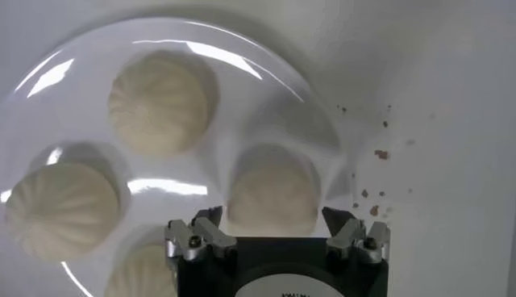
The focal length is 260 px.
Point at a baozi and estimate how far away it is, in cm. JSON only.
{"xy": [161, 103], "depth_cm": 19.6}
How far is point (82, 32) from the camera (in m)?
0.232
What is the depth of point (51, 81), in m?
0.212
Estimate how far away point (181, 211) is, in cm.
24.3
